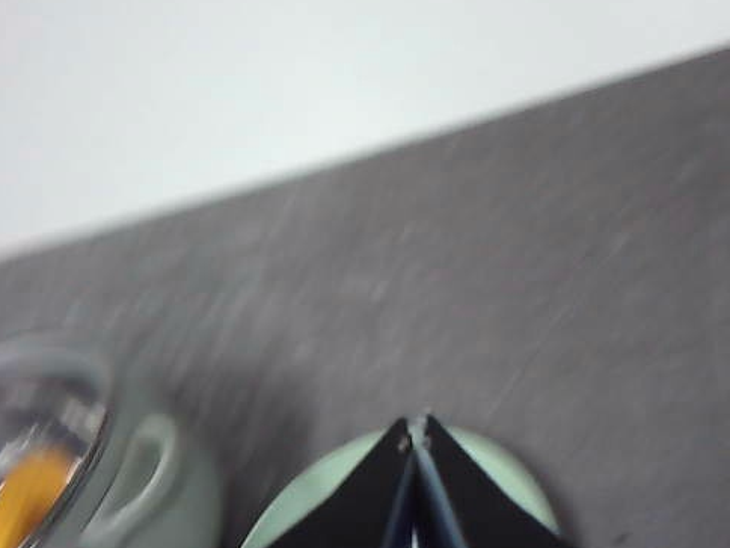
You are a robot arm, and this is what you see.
Seen from the camera, the corn @ (12, 509) lies at a depth of forty-three centimetres.
In this camera frame, the fingers aim at the corn @ (12, 509) once they move down.
In this image, the corn @ (12, 509) sits on the gripper's left.
